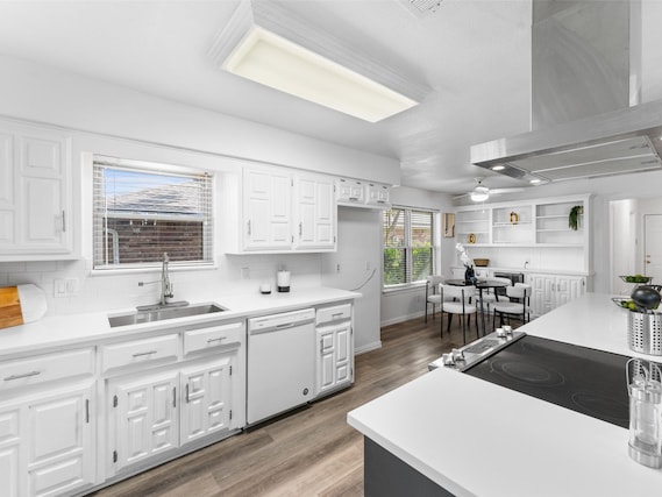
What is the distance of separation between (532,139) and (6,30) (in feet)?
8.75

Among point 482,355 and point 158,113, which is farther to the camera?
point 158,113

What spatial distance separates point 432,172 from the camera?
487 centimetres

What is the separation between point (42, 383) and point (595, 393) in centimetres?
259

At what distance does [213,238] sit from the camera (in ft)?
9.17

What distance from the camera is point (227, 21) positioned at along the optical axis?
4.95ft

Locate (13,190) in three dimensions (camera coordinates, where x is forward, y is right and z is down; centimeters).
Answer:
(170, -190, -35)

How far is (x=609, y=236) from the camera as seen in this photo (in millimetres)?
5088

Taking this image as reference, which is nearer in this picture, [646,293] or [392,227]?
[646,293]

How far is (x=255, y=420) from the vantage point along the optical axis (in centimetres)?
233

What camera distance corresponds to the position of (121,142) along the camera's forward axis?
2113 millimetres

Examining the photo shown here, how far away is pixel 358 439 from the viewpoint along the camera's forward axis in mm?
2262

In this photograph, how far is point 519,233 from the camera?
6.18 meters

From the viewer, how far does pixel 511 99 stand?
2.43m

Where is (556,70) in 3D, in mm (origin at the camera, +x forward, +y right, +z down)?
(1485, 1059, -839)

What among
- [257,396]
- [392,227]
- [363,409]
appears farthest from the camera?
[392,227]

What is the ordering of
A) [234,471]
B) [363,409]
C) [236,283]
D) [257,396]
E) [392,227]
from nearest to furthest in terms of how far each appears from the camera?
[363,409] → [234,471] → [257,396] → [236,283] → [392,227]

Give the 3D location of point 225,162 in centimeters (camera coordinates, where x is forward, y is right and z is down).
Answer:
(261, -94, -76)

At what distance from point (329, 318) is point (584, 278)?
474 centimetres

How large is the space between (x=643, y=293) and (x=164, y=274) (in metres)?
3.05

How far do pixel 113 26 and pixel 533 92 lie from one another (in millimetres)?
2161

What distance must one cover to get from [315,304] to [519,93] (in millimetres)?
2298

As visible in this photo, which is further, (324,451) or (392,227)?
(392,227)
